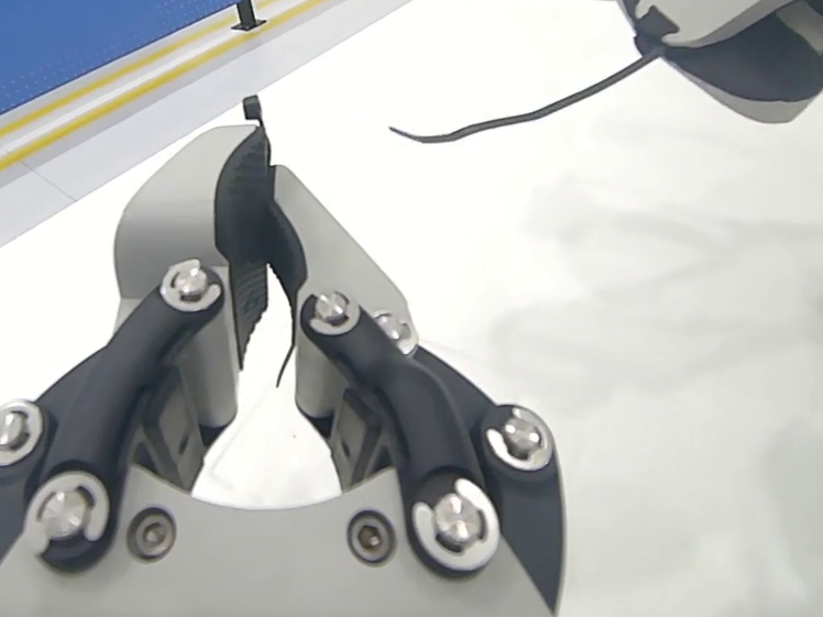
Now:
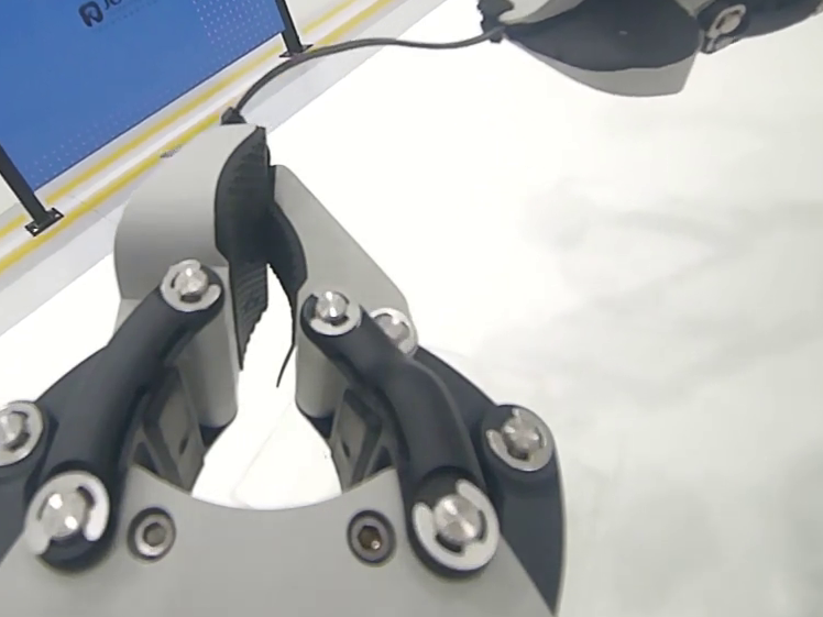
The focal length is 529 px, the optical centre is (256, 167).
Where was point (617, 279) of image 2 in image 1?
[587, 277]
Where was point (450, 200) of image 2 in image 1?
[424, 186]
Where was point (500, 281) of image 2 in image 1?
[474, 269]
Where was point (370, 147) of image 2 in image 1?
[343, 126]
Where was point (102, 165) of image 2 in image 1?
[37, 117]
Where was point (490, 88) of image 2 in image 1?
[463, 82]
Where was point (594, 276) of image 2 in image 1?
[565, 272]
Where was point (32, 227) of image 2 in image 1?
out of view
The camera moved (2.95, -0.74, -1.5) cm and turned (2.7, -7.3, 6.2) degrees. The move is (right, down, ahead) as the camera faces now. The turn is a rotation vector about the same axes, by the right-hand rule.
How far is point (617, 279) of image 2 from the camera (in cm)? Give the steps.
Match in image 1: (587, 277)
Lens distortion: small
Without the rotation = (587, 277) rotated by (-2.7, 7.3, -6.2) degrees = (707, 271)
Shift in x = 707 − 617 = 90 px
Pixels from centre = 707 − 256 = 451 px
Depth = (focal length × move right − pixels from centre × move ahead) ÷ shift = (529 × 2.95 − 451 × (-1.5)) ÷ 90 = (1560.55 − (-676.5)) ÷ 90 = 2237.05 ÷ 90 = 24.9 cm
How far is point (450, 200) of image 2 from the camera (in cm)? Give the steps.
Match in image 1: (424, 186)
Lens distortion: small
Without the rotation = (424, 186) rotated by (-2.7, 7.3, -6.2) degrees = (505, 190)
Shift in x = 505 − 450 = 55 px
Pixels from centre = 505 − 256 = 249 px
Depth = (focal length × move right − pixels from centre × move ahead) ÷ shift = (529 × 2.95 − 249 × (-1.5)) ÷ 55 = (1560.55 − (-373.5)) ÷ 55 = 1934.05 ÷ 55 = 35.2 cm
